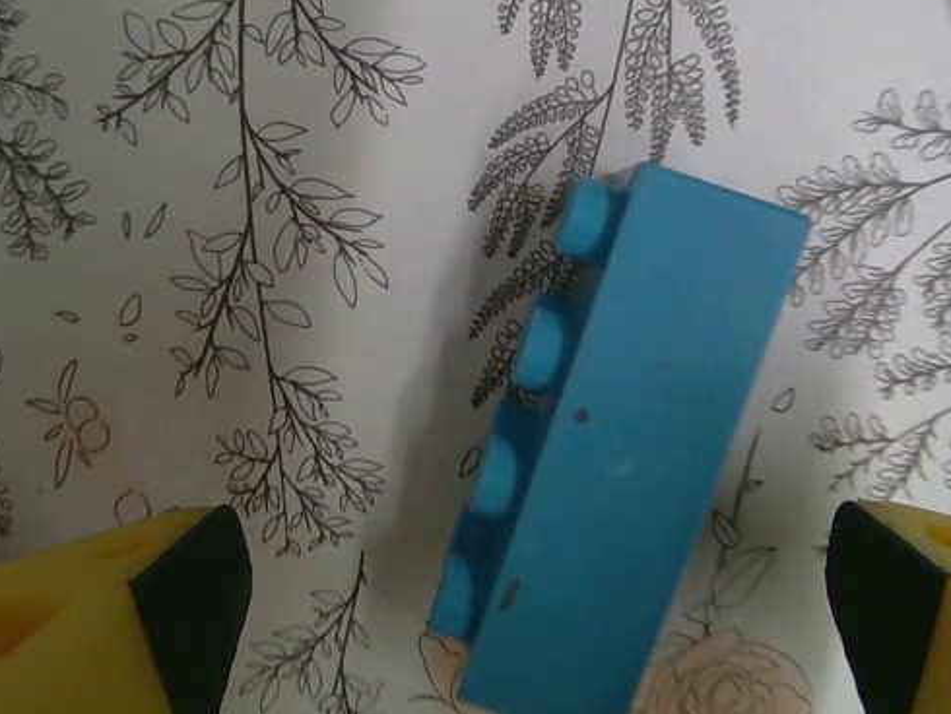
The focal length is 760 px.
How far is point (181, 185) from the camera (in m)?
0.111
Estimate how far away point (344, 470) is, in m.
0.114
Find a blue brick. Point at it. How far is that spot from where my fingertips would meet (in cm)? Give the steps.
Where the fingertips would meet: at (537, 541), depth: about 9.4 cm
Blue brick: at (622, 460), depth: about 8.1 cm
Forward = object depth - fingertip depth = 8.1 - 9.4 = -1.3 cm
Right of the fingertips: about 0.9 cm
Down from the fingertips: about -1.3 cm
Straight-line distance = sqrt(forward^2 + right^2 + down^2) = sqrt((-1.3)^2 + 0.9^2 + (-1.3)^2) = 2.0 cm
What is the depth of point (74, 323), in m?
0.113
